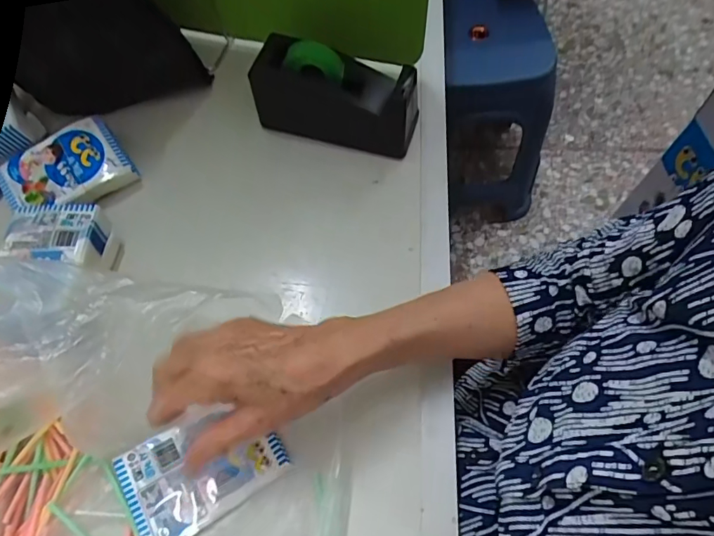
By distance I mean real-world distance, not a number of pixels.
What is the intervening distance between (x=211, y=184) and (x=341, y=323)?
11.46 inches

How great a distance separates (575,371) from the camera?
11.22 inches

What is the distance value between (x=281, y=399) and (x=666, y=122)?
4.878 ft

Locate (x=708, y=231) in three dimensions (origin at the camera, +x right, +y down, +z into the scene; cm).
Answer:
(18.1, -1.9, 24.5)

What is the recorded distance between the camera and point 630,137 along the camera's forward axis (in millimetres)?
1295

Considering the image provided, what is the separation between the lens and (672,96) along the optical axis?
1.39 m

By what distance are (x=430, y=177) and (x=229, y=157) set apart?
21.8 cm

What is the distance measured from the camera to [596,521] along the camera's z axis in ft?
0.76

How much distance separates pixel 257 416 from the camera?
0.28m

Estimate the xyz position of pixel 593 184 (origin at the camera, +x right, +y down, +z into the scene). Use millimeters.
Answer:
(619, -218, 1246)

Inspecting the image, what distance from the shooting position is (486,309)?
0.32 metres

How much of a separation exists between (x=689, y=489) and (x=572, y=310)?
0.17 m

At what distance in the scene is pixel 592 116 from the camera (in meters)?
1.37

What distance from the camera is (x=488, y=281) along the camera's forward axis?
345 millimetres

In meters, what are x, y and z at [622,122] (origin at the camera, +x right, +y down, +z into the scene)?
(0.746, -0.407, 1.334)

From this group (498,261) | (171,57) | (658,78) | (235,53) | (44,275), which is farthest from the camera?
(658,78)

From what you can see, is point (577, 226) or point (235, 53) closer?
point (235, 53)

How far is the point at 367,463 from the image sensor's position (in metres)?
0.34

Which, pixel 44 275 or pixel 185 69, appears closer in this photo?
pixel 44 275

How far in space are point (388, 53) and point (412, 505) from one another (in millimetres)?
414

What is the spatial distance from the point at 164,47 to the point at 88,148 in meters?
0.12

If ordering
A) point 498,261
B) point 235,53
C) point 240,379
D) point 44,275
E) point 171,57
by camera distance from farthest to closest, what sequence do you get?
point 498,261 → point 235,53 → point 171,57 → point 44,275 → point 240,379
